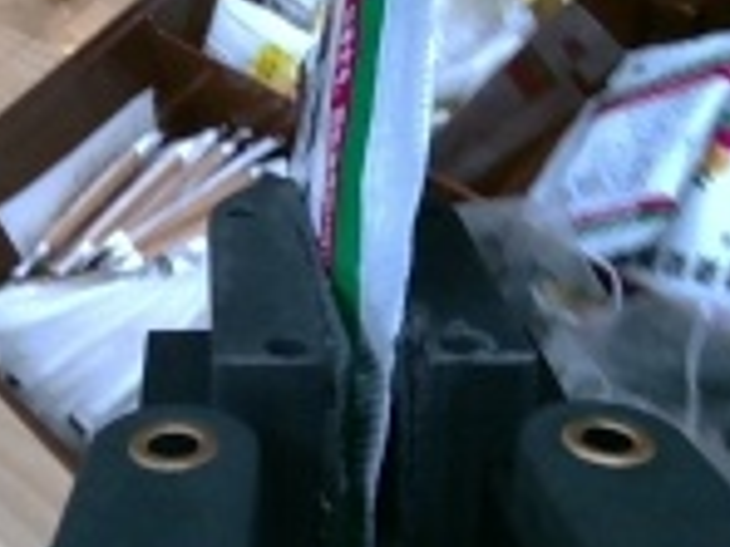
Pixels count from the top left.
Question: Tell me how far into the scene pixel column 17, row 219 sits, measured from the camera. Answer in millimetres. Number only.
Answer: 345

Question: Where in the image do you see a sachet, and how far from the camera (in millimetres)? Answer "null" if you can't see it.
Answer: column 387, row 2, 86 mm

